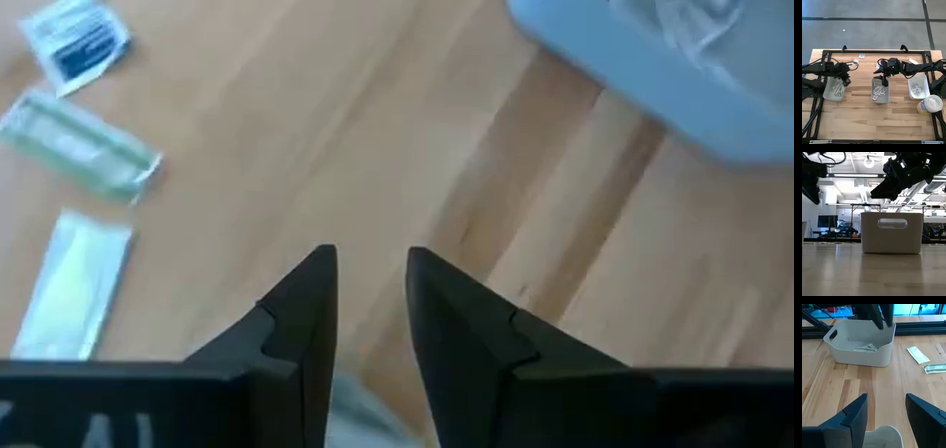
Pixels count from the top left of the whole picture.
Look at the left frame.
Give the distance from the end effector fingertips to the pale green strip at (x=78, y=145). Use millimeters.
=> My estimate: 216 mm.
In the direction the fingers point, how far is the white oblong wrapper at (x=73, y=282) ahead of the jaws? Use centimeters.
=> 11.6 cm.
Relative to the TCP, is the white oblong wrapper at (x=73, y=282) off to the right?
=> no
